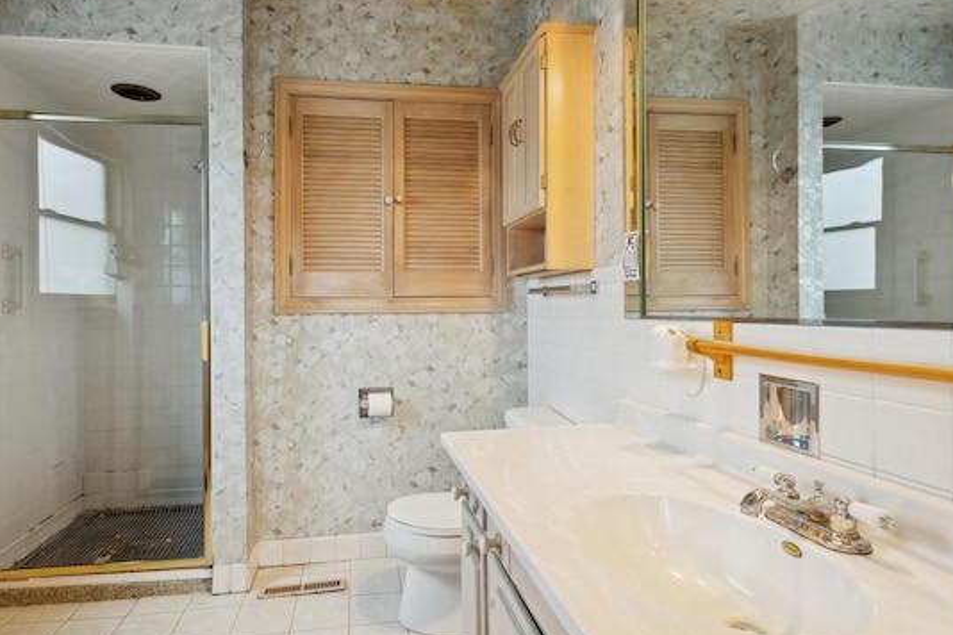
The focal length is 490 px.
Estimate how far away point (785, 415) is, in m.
0.93
